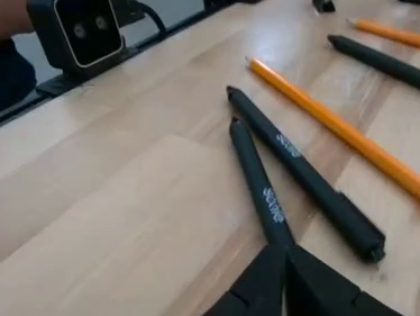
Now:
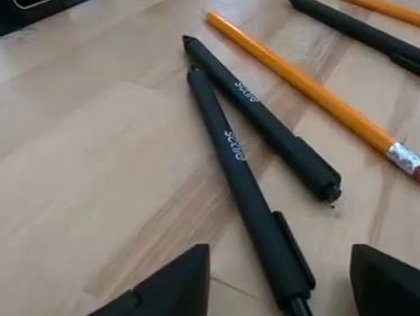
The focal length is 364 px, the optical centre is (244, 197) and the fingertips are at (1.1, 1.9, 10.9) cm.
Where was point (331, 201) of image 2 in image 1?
[376, 262]
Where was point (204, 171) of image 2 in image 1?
[246, 229]
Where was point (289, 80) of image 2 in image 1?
[331, 128]
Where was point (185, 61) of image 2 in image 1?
[229, 112]
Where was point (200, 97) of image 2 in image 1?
[242, 151]
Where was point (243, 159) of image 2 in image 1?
[281, 220]
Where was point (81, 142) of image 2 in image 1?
[132, 197]
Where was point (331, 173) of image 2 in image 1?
[375, 233]
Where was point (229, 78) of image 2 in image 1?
[271, 130]
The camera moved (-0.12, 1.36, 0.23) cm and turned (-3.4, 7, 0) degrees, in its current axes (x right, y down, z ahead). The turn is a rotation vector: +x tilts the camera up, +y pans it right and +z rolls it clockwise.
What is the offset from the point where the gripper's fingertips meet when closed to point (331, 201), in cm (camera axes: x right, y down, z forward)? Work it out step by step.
Same point in image 1: (376, 262)
Lens distortion: small
Without the rotation = (376, 262) rotated by (3.4, -7, 0) degrees = (327, 238)
Disparity in y = 238 − 201 = 37 px
Pixels from centre = 238 − 197 = 41 px
Depth = (focal length × move down − pixels from centre × move ahead) / disparity = (364 × 1.36 − 41 × 0.23) / 37 = (495.04 − 9.43) / 37 = 485.61 / 37 = 13.1 cm
Right of the camera = (x − centre x) × depth / focal length = (331 − 244) × 13.1 / 364 = 3.1 cm
Down from the camera = (y − centre y) × depth / focal length = (201 − 197) × 13.1 / 364 = 0.1 cm
Offset = (right, down, depth) − fingertips = (3.1, 0.1, 13.1) − (1.1, 1.9, 10.9) = (2.0, -1.8, 2.2) cm
Between the fingers? no
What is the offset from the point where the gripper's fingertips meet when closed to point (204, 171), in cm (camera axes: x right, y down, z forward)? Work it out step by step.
Same point in image 1: (246, 229)
Lens distortion: small
Without the rotation = (246, 229) rotated by (3.4, -7, 0) degrees = (201, 207)
Disparity in y = 207 − 171 = 36 px
Pixels from centre = 207 − 197 = 10 px
Depth = (focal length × move down − pixels from centre × move ahead) / disparity = (364 × 1.36 − 10 × 0.23) / 36 = (495.04 − 2.3) / 36 = 492.74 / 36 = 13.7 cm
Right of the camera = (x − centre x) × depth / focal length = (204 − 244) × 13.7 / 364 = -1.5 cm
Down from the camera = (y − centre y) × depth / focal length = (171 − 197) × 13.7 / 364 = -1.0 cm
Offset = (right, down, depth) − fingertips = (-1.5, -1.0, 13.7) − (1.1, 1.9, 10.9) = (-2.6, -2.9, 2.8) cm
Between the fingers? no
